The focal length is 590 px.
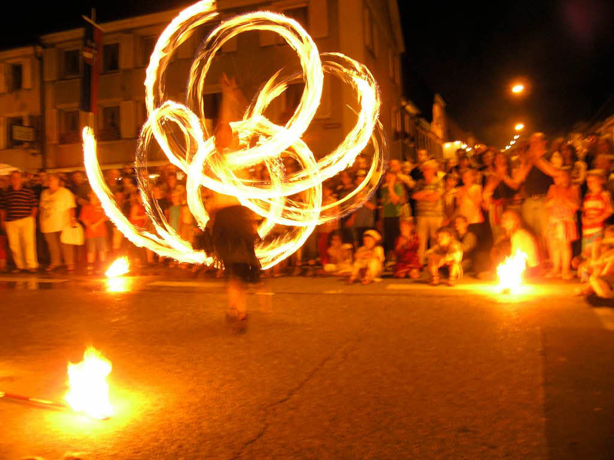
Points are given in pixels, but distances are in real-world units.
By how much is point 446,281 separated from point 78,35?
24635 mm

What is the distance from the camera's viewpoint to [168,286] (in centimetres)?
975

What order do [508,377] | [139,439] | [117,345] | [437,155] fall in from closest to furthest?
[139,439], [508,377], [117,345], [437,155]

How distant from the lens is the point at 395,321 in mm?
6398

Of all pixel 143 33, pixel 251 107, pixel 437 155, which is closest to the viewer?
pixel 251 107

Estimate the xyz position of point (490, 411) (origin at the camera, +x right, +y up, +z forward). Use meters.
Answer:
(1.15, -1.14, 3.72)

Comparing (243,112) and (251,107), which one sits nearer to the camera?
(243,112)

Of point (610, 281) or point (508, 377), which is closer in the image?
point (508, 377)

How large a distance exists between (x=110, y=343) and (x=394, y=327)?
2.87 metres

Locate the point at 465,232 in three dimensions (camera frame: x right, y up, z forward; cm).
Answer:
(268, -5, 1002)

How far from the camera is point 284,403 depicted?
4016 millimetres

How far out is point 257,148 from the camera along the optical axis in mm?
7680

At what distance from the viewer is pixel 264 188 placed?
9344 mm

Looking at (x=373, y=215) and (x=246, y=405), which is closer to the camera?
(x=246, y=405)

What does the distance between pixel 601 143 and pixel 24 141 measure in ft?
85.3

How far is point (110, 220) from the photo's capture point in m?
12.9

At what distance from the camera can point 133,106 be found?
2648cm

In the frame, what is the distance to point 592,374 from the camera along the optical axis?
4336 mm

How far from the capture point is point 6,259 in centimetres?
1397

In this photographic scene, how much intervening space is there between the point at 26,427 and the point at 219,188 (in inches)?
124

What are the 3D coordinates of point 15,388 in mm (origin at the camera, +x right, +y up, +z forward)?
(-2234, -1217, 4551)

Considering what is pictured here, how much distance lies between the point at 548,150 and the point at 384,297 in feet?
14.4

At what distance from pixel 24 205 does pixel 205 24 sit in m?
14.5
